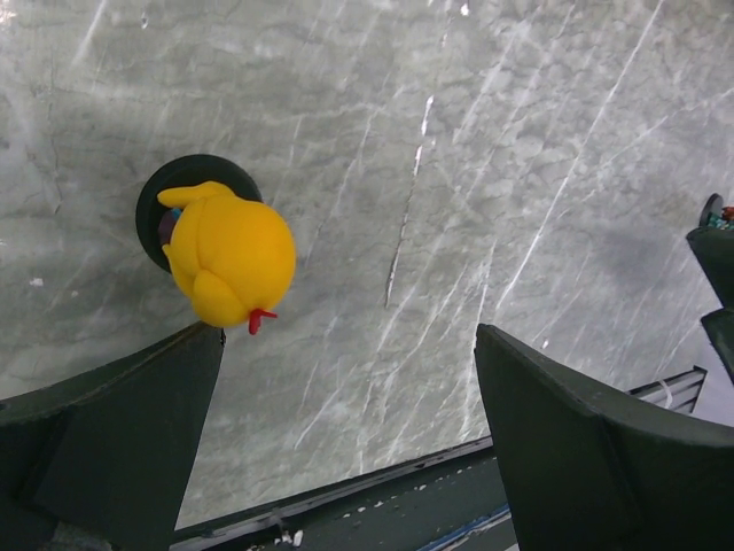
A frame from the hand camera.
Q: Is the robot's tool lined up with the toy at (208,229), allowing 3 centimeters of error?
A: Nope
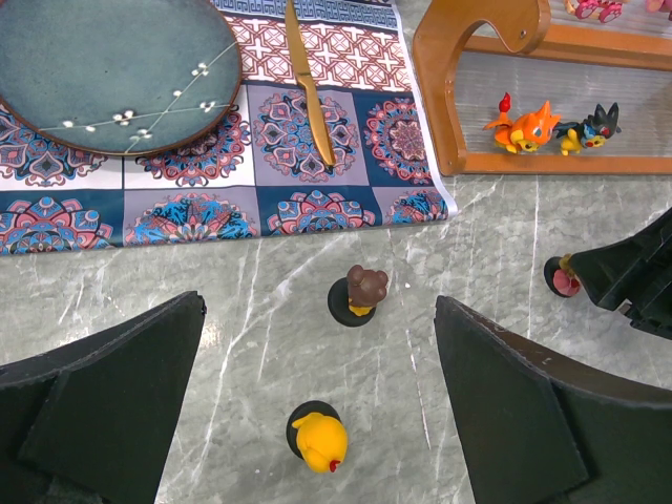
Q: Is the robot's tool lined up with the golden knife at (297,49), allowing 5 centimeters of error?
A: Nope
